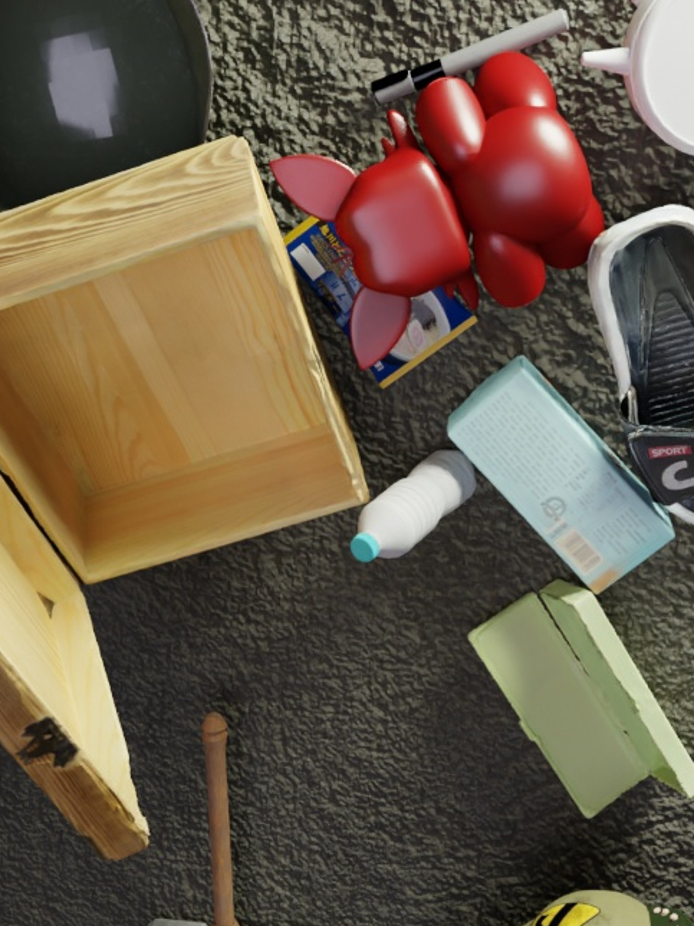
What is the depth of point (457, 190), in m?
0.828
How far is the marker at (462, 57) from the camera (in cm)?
91.0
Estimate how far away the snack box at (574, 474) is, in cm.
97.6
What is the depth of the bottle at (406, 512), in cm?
96.2
